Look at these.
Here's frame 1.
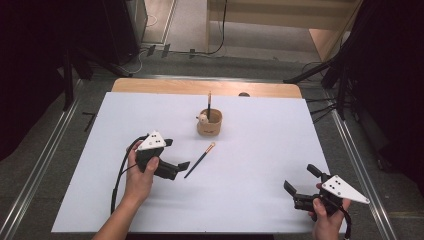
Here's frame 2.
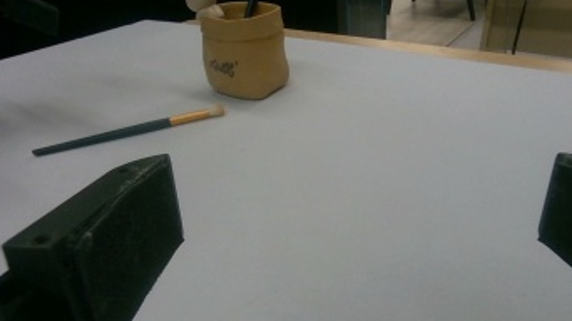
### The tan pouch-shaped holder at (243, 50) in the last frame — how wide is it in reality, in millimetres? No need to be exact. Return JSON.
{"value_mm": 79}

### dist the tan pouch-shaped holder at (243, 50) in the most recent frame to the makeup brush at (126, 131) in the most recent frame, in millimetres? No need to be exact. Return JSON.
{"value_mm": 124}

